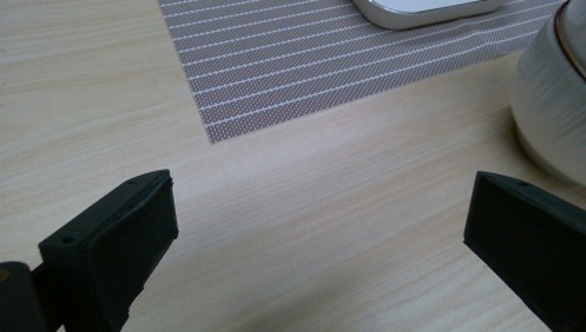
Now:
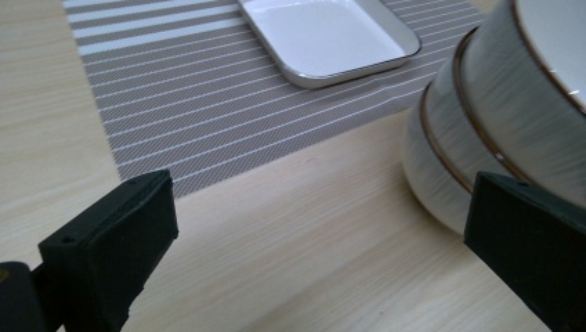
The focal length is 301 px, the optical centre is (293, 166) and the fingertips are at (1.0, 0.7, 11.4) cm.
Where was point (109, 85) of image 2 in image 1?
[183, 15]
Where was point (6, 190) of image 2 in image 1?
[87, 110]
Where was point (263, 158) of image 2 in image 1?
[345, 96]
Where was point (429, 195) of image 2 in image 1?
[547, 141]
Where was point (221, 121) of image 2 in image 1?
[297, 57]
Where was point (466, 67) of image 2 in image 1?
out of view
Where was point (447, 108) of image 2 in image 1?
out of view
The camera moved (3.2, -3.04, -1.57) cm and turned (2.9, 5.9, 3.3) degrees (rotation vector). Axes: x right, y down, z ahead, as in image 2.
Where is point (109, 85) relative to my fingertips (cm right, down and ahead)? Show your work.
Match in image 1: (183, 15)
Lens distortion: small
Without the rotation = (183, 15) rotated by (-2.9, -5.9, -3.3) degrees = (141, 35)
Parallax in y = 35 - 85 = -50 px
Pixels from centre = 35 - 166 = -131 px
Depth = (focal length × move down - pixels from centre × move ahead) / parallax = (301 × (-3.04) - (-131) × (-1.57)) / (-50) = (-915.04 - 205.67) / (-50) = -1120.71 / (-50) = 22.4 cm
Right of the camera = (x - centre x) × depth / focal length = (109 - 293) × 22.4 / 301 = -13.7 cm
Down from the camera = (y - centre y) × depth / focal length = (85 - 166) × 22.4 / 301 = -6.0 cm
Offset = (right, down, depth) - fingertips = (-13.7, -6.0, 22.4) - (1.0, 0.7, 11.4) = (-14.7, -6.7, 11.0) cm
If I closed now, would that point be between the fingertips? no
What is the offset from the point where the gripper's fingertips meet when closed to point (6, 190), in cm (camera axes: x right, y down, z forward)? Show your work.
Match in image 1: (87, 110)
Lens distortion: small
Without the rotation = (87, 110) rotated by (-2.9, -5.9, -3.3) degrees = (37, 135)
Parallax in y = 135 - 190 = -55 px
Pixels from centre = 135 - 166 = -31 px
Depth = (focal length × move down - pixels from centre × move ahead) / parallax = (301 × (-3.04) - (-31) × (-1.57)) / (-55) = (-915.04 - 48.67) / (-55) = -963.71 / (-55) = 17.5 cm
Right of the camera = (x - centre x) × depth / focal length = (6 - 293) × 17.5 / 301 = -16.7 cm
Down from the camera = (y - centre y) × depth / focal length = (190 - 166) × 17.5 / 301 = 1.4 cm
Offset = (right, down, depth) - fingertips = (-16.7, 1.4, 17.5) - (1.0, 0.7, 11.4) = (-17.7, 0.7, 6.1) cm
If I closed now, would that point be between the fingertips? no
